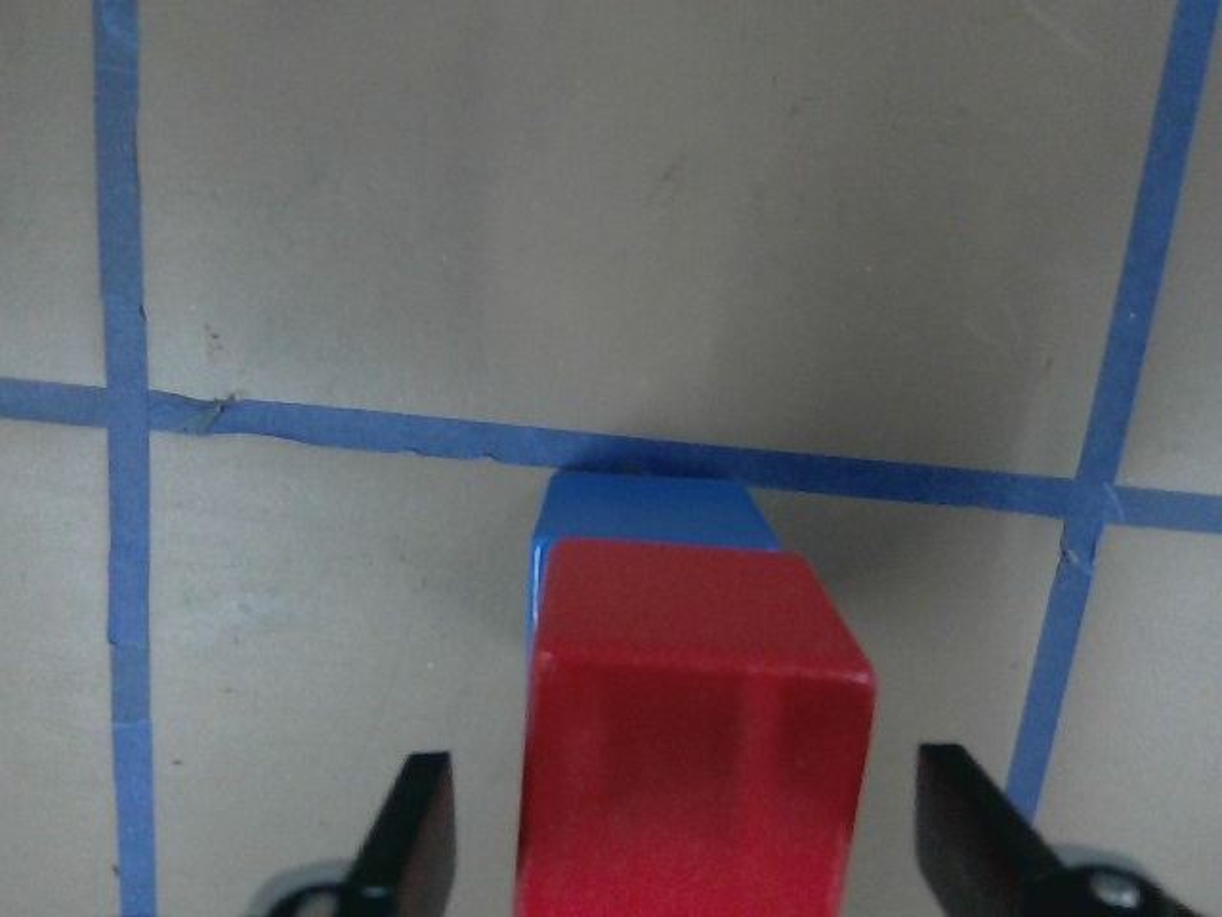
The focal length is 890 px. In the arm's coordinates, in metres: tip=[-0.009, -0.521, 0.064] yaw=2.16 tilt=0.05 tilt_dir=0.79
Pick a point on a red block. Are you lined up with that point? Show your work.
Red block: at (695, 725)
Spot straight below the gripper: (680, 778)
Offset right in the picture ≈ 0.000 m
Offset up in the picture ≈ 0.027 m
Picture right, in the arm's axes = (cos(yaw), sin(yaw)) = (cos(2.16), sin(2.16)) = (-0.556, 0.831)
Picture up, in the arm's axes = (-sin(yaw), cos(yaw)) = (-0.831, -0.556)
Move = offset right * picture right + offset up * picture up = 0.000 * (-0.556, 0.831) + 0.027 * (-0.831, -0.556) = (-0.022, -0.015) m
Target = tip + move = (-0.009, -0.521) + (-0.022, -0.015) = (-0.031, -0.536) m
Distance to move = sqrt((-0.022)^2 + (-0.015)^2) = 0.027 m
Lined up (within 0.02 m)? 0.027 >= 0.02, so no
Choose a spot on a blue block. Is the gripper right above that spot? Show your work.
Blue block: at (650, 514)
Spot straight below the gripper: (680, 778)
Offset right in the picture ≈ -0.002 m
Offset up in the picture ≈ 0.041 m
Picture right, in the arm's axes = (cos(yaw), sin(yaw)) = (cos(2.16), sin(2.16)) = (-0.556, 0.831)
Picture up, in the arm's axes = (-sin(yaw), cos(yaw)) = (-0.831, -0.556)
Move = offset right * picture right + offset up * picture up = -0.002 * (-0.556, 0.831) + 0.041 * (-0.831, -0.556) = (-0.033, -0.024) m
Target = tip + move = (-0.009, -0.521) + (-0.033, -0.024) = (-0.042, -0.545) m
Distance to move = sqrt((-0.033)^2 + (-0.024)^2) = 0.041 m
Lined up (within 0.02 m)? 0.041 >= 0.02, so no
